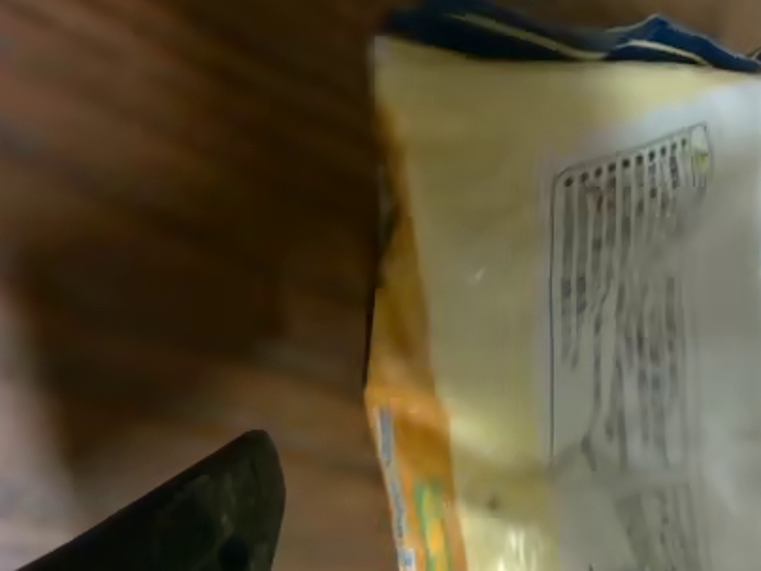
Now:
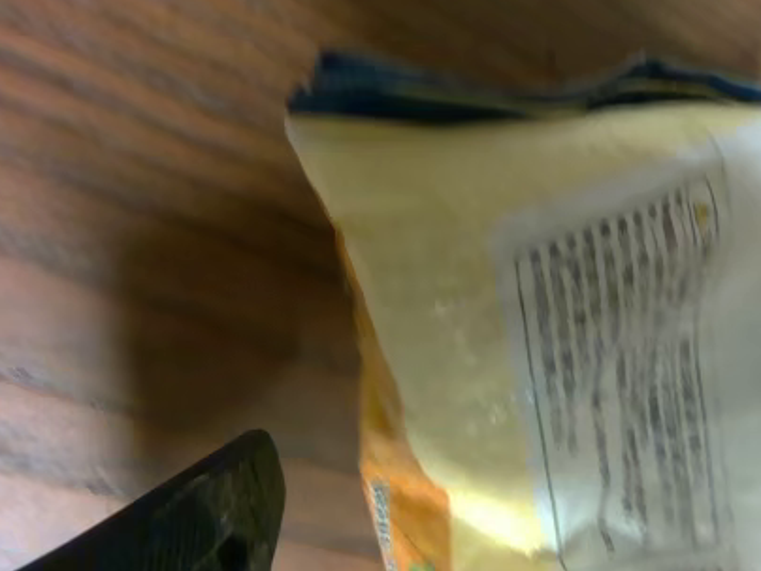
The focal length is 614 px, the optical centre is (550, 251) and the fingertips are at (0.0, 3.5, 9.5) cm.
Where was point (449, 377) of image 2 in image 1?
[480, 292]
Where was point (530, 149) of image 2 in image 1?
[570, 87]
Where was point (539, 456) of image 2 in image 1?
[547, 374]
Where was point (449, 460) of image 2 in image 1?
[465, 376]
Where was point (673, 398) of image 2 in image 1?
[657, 328]
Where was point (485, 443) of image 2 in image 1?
[502, 359]
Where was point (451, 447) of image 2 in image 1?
[470, 362]
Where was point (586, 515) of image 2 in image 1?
[576, 435]
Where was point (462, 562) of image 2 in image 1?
[465, 476]
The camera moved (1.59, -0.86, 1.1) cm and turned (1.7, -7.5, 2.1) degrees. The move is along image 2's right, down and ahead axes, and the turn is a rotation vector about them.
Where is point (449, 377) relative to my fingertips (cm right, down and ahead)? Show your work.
Same point in image 1: (480, 292)
Lens distortion: small
With the camera's turn undone = (480, 292) rotated by (-1.7, 7.5, -2.1) degrees = (562, 311)
Disparity in x = 562 - 449 = 113 px
Pixels from centre = 562 - 550 = 12 px
Depth = (focal length * move right - pixels from centre * move ahead) / disparity = (614 * 1.59 - 12 * 1.1) / 113 = (976.26 - 13.2) / 113 = 963.06 / 113 = 8.5 cm
Right of the camera = (x - centre x) * depth / focal length = (449 - 550) * 8.5 / 614 = -1.4 cm
Down from the camera = (y - centre y) * depth / focal length = (377 - 251) * 8.5 / 614 = 1.7 cm
Offset = (right, down, depth) - fingertips = (-1.4, 1.7, 8.5) - (0.0, 3.5, 9.5) = (-1.4, -1.8, -1.0) cm
Between the fingers? no
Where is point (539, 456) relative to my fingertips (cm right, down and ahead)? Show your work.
Same point in image 1: (547, 374)
Lens distortion: small
With the camera's turn undone = (547, 374) rotated by (-1.7, 7.5, -2.1) degrees = (633, 393)
Disparity in x = 633 - 539 = 94 px
Pixels from centre = 633 - 550 = 83 px
Depth = (focal length * move right - pixels from centre * move ahead) / disparity = (614 * 1.59 - 83 * 1.1) / 94 = (976.26 - 91.3) / 94 = 884.96 / 94 = 9.4 cm
Right of the camera = (x - centre x) * depth / focal length = (539 - 550) * 9.4 / 614 = -0.2 cm
Down from the camera = (y - centre y) * depth / focal length = (456 - 251) * 9.4 / 614 = 3.1 cm
Offset = (right, down, depth) - fingertips = (-0.2, 3.1, 9.4) - (0.0, 3.5, 9.5) = (-0.2, -0.4, -0.1) cm
Between the fingers? yes
